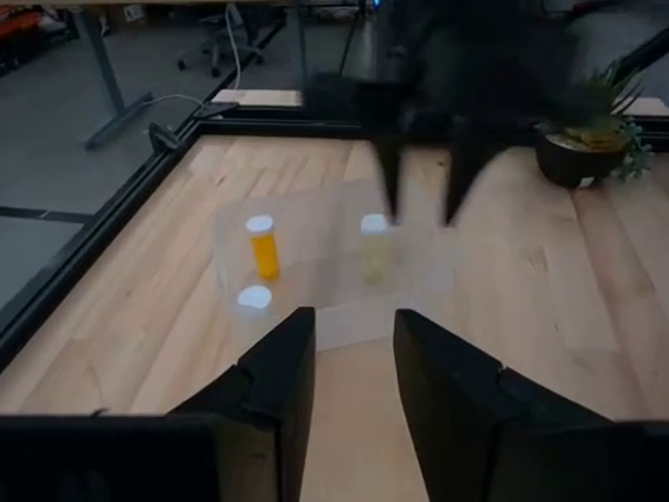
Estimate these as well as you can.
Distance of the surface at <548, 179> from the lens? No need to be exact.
Roughly 0.57 meters from the viewpoint.
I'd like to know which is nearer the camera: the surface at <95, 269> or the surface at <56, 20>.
The surface at <95, 269> is nearer the lens.
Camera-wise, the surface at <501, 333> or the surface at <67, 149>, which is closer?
The surface at <501, 333> is closer to the camera.
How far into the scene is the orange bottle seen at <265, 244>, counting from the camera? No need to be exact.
That's 0.43 meters.
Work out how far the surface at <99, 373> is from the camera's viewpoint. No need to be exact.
Somewhere near 0.37 meters.
